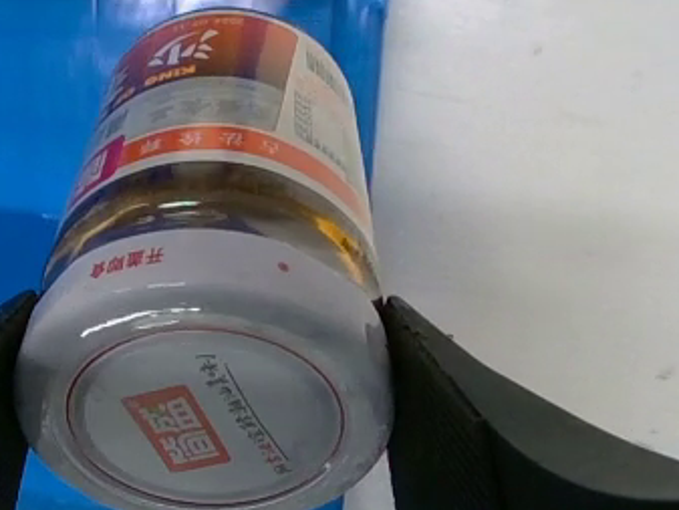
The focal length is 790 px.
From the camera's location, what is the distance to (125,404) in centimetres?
11.8

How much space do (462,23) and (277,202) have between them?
0.229 meters

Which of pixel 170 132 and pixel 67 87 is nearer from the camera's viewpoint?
pixel 170 132

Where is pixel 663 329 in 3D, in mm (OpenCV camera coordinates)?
(142, 32, 367)

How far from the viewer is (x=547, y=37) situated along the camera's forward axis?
12.98 inches

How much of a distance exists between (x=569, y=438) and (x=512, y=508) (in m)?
0.014

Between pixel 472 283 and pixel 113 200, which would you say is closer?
pixel 113 200

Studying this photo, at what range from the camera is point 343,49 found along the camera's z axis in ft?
0.941

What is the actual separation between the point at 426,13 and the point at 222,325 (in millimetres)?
249

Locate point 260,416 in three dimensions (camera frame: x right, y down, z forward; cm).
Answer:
(-1.2, 2.5, 12.1)

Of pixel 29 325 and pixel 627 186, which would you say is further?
pixel 627 186

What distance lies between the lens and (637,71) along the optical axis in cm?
33.3

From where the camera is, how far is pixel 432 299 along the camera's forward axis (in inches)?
14.41

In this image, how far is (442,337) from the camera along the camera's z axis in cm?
12.2

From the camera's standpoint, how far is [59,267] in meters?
0.123

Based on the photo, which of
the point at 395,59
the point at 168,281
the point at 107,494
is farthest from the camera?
the point at 395,59

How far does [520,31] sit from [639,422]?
187mm

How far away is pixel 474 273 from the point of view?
1.187ft

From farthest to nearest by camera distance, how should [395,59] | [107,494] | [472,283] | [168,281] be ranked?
[472,283] > [395,59] > [107,494] > [168,281]

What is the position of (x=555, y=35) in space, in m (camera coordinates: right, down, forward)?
(0.087, -0.090, 0.329)

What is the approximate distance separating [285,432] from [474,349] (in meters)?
0.259

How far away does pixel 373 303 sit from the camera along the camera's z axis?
13.2 centimetres

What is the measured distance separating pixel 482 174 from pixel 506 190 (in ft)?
0.042
